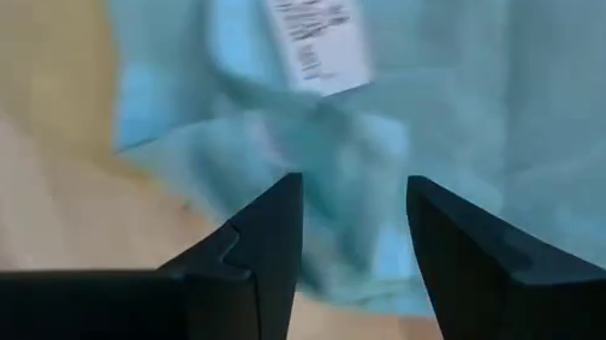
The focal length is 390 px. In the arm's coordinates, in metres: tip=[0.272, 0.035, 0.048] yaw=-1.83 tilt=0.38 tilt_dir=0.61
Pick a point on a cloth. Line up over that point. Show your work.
Cloth: at (345, 136)
Going straight down, the gripper lands at: (386, 158)
Error right in the picture ~ -0.017 m
Error up in the picture ~ 0.009 m
Picture right, in the arm's axes = (cos(yaw), sin(yaw)) = (cos(-1.83), sin(-1.83)) = (-0.256, -0.967)
Picture up, in the arm's axes = (-sin(yaw), cos(yaw)) = (0.967, -0.256)
Move = error right * picture right + error up * picture up = -0.017 * (-0.256, -0.967) + 0.009 * (0.967, -0.256) = (0.013, 0.014) m
Goal = tip + move = (0.272, 0.035) + (0.013, 0.014) = (0.285, 0.049) m
Distance to move = sqrt(0.013**2 + 0.014**2) = 0.019 m
Lined up before the move (within 0.02 m)? 0.019 < 0.02, so yes
